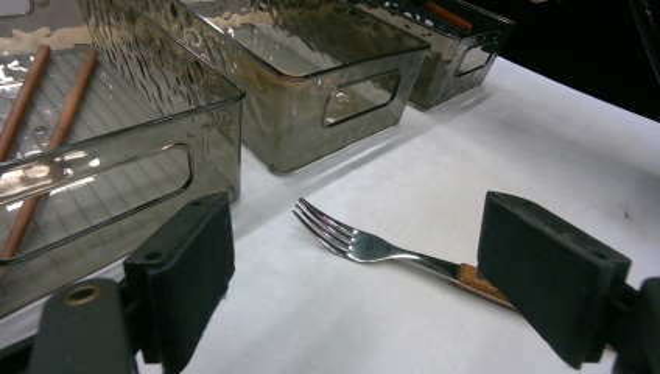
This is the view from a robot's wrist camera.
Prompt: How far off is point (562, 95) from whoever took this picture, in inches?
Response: 18.1 inches

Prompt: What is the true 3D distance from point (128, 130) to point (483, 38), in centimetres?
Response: 33.9 centimetres

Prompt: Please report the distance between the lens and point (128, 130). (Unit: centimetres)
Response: 13.3 centimetres

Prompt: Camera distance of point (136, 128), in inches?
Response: 5.3 inches

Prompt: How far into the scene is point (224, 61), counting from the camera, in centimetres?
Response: 23.0 centimetres

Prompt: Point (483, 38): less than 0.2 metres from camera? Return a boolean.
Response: false

